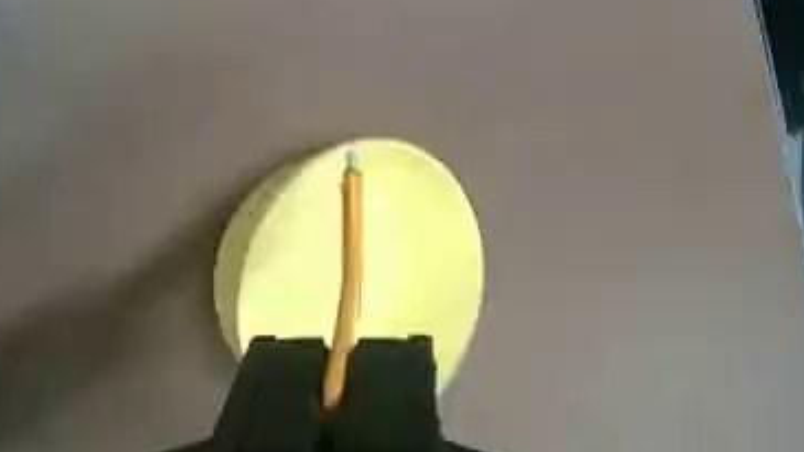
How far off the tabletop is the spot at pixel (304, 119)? 0.0cm
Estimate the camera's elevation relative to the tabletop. 31.7cm
